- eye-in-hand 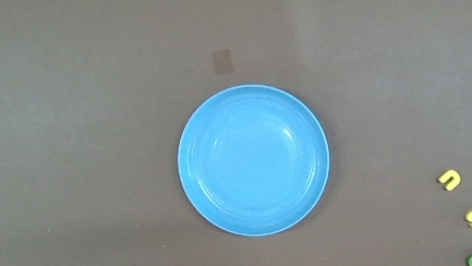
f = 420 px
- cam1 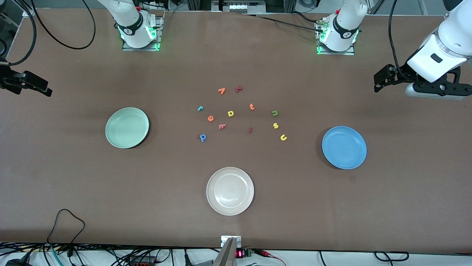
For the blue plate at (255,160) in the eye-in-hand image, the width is 201 mm.
